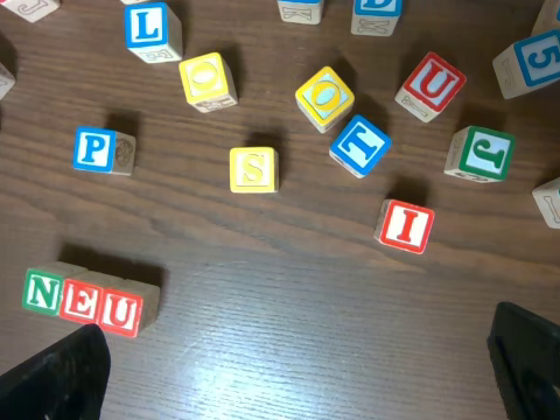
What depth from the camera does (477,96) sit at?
0.870 ft

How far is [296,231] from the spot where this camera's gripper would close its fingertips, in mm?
189

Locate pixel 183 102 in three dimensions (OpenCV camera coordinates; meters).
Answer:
(-0.074, -0.083, 0.290)

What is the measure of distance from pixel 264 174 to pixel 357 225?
0.079 meters

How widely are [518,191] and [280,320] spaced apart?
0.195 m

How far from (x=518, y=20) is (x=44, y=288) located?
38.9cm

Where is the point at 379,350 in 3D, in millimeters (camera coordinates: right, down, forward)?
(74, 104, 278)

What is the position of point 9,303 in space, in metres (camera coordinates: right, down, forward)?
(-0.221, 0.077, 0.312)

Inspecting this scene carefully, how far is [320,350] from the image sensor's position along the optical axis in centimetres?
28.3

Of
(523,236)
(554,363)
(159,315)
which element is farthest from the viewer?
(159,315)

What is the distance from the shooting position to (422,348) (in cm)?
27.4

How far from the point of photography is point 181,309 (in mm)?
295

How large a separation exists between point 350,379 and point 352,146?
17.2 centimetres

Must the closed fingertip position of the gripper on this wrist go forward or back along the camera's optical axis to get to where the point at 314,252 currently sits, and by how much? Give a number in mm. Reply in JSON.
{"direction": "forward", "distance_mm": 187}

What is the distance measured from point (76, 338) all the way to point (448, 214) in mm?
250

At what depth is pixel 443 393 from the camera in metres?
0.273

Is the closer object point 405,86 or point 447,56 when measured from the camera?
point 405,86

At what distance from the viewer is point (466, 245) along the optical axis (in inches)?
10.58

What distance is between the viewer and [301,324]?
284mm

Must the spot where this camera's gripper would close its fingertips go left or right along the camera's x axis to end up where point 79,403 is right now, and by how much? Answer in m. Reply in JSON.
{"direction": "left", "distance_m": 0.046}

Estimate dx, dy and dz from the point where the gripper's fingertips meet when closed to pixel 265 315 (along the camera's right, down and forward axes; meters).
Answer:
(-0.012, 0.045, 0.192)

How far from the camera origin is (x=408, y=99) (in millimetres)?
251

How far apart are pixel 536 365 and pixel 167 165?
0.266 m

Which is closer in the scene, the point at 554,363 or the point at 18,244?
the point at 554,363

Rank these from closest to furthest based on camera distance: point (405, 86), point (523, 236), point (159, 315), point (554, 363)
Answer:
1. point (554, 363)
2. point (405, 86)
3. point (523, 236)
4. point (159, 315)

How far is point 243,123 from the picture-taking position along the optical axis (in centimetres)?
28.5

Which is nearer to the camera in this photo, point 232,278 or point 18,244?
point 232,278
